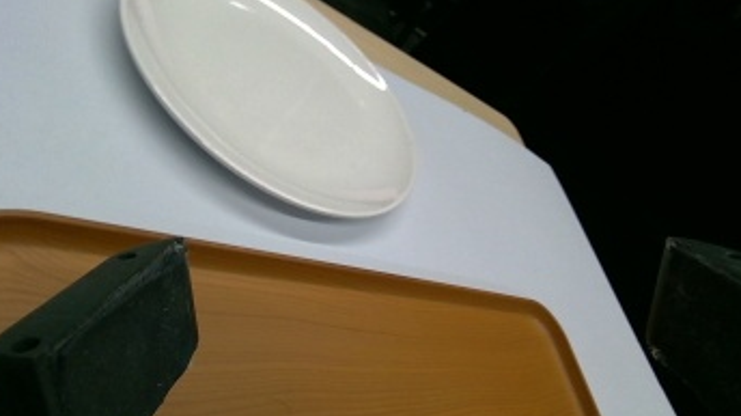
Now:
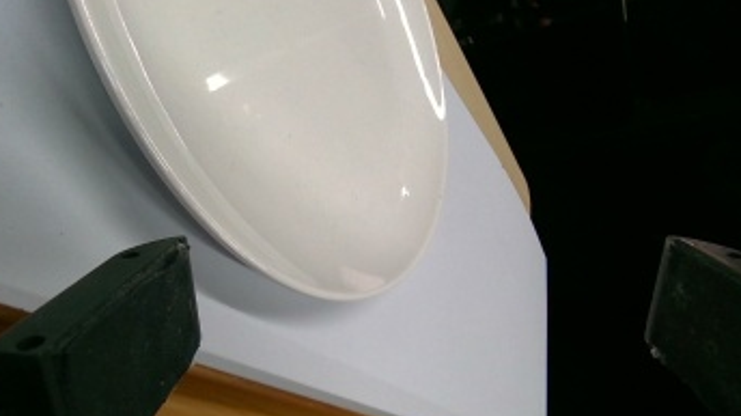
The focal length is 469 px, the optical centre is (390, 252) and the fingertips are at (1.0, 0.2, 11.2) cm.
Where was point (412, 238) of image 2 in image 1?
[400, 169]
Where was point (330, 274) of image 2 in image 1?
[349, 199]
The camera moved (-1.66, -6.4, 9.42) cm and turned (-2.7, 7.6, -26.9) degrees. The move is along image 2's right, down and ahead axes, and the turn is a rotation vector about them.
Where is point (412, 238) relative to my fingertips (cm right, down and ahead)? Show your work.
Match in image 1: (400, 169)
Lens distortion: small
Corrected for the turn = (400, 169) rotated by (2.7, -7.6, 26.9) degrees = (382, 146)
Disparity in y = 146 - 238 = -92 px
Pixels from centre = 146 - 252 = -106 px
Depth = (focal length · move down - pixels from centre · move ahead) / disparity = (469 · (-6.4) - (-106) · 9.42) / (-92) = (-3001.6 - (-998.52)) / (-92) = -2003.08 / (-92) = 21.8 cm
Right of the camera = (x - centre x) · depth / focal length = (412 - 390) · 21.8 / 469 = 1.0 cm
Down from the camera = (y - centre y) · depth / focal length = (238 - 252) · 21.8 / 469 = -0.7 cm
From the fingertips = (right, down, depth) - fingertips = (1.0, -0.7, 21.8) - (1.0, 0.2, 11.2) = (0.0, -0.9, 10.6) cm
Is that point where the fingertips would close? no
